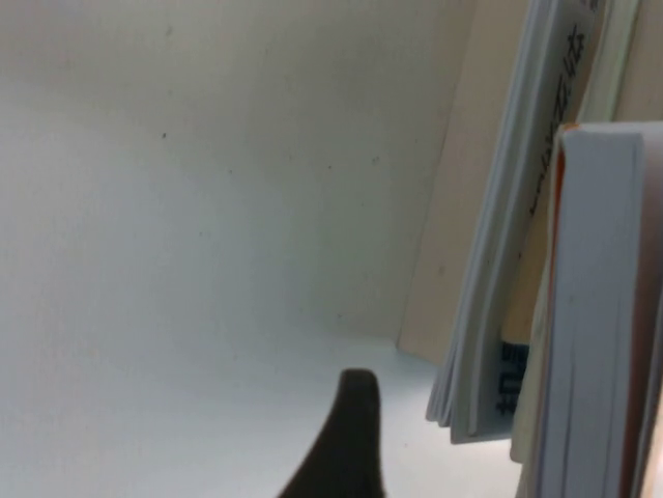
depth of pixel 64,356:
178 millimeters
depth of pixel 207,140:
200 millimeters
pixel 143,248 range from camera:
190 millimeters
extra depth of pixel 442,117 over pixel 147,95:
101 millimeters
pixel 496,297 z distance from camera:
228 millimeters
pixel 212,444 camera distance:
218 millimeters
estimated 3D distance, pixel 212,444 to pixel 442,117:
172 millimeters
